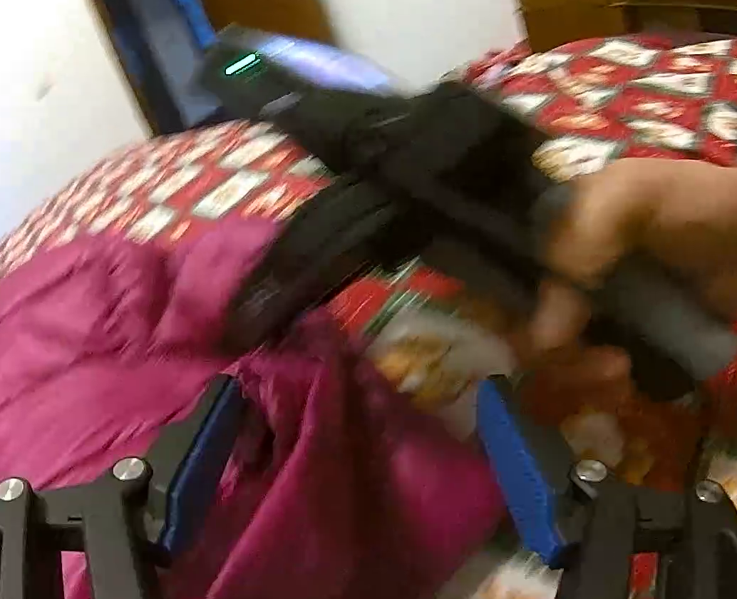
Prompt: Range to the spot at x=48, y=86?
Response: 1602 millimetres

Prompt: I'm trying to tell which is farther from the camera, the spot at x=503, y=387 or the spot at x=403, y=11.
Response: the spot at x=403, y=11

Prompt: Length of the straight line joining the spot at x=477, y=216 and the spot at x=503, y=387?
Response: 46 millimetres

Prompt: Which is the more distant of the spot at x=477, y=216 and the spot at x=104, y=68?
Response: the spot at x=104, y=68

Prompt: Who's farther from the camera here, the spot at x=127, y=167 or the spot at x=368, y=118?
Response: the spot at x=127, y=167

